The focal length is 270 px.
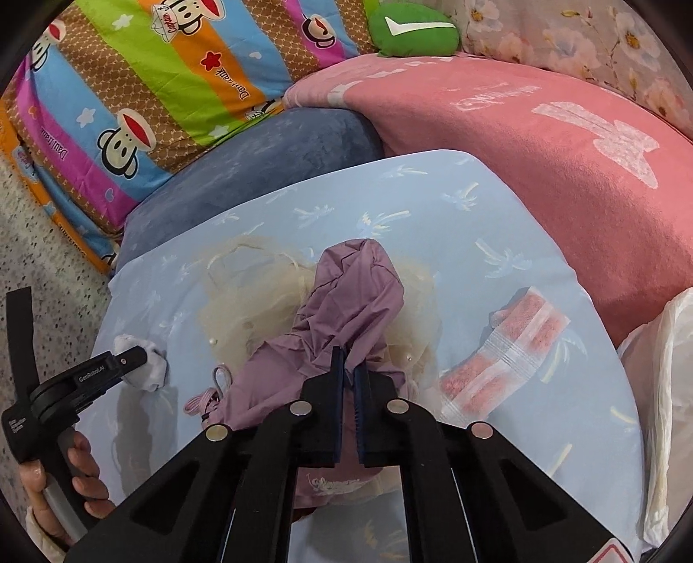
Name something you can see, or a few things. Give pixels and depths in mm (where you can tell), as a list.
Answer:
- pink blanket [541, 143]: 223 mm
- green plush [411, 30]
- striped cartoon quilt [151, 86]
- white plastic bag [667, 389]
- purple cloth [346, 299]: 129 mm

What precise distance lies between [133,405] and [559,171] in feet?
1.83

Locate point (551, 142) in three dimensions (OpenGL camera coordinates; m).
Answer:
(0.241, 0.176, -0.213)

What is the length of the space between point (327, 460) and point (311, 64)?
1.06 m

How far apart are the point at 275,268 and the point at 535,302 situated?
17.8cm

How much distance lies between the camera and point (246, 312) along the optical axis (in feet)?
0.52

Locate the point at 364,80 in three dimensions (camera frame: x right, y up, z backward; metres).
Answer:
(0.039, 0.526, -0.519)

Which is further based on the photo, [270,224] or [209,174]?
[209,174]

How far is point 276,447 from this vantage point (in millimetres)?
60

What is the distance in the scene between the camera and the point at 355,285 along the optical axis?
131mm

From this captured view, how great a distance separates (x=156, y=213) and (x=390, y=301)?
2.089ft

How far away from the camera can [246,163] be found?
0.52 m

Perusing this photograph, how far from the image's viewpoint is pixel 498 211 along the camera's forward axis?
0.732 ft

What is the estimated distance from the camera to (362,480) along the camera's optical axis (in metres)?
0.10

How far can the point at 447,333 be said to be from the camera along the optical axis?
172mm

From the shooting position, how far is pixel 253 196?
1.692 feet

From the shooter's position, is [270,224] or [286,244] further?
[270,224]

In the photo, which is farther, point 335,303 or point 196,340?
point 196,340
